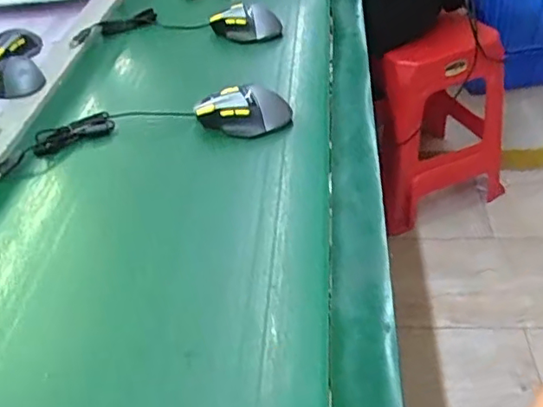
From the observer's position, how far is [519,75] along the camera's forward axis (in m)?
1.89

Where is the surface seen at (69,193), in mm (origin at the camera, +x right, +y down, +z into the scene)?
(-222, -11, 626)

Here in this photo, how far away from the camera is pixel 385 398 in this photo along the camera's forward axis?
1.359 ft

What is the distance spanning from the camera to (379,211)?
1.871ft

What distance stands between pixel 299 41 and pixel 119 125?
32.7 centimetres

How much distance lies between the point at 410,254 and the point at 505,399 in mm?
435

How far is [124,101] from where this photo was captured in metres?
0.96

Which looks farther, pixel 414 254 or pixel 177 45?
pixel 414 254

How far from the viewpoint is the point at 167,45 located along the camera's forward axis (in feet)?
3.04

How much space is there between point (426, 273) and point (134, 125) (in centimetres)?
97.1

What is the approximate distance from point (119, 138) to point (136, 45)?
290mm

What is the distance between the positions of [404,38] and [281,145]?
84.8 cm

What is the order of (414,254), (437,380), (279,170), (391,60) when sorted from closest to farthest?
(279,170) < (437,380) < (391,60) < (414,254)

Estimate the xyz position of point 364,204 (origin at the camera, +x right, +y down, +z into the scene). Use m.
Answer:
(0.093, 0.001, 0.576)

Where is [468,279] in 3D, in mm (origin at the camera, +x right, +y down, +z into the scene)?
(489, 188, 1431)

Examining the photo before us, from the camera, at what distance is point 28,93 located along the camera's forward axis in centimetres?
79.5

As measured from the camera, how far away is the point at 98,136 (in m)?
0.71

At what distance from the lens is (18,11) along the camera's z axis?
1013mm

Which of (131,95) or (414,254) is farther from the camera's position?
(414,254)

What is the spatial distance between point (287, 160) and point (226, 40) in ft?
1.14

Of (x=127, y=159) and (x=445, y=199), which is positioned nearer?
(x=127, y=159)

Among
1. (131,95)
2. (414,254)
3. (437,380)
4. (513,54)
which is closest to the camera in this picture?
(131,95)

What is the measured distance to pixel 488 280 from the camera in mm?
1423
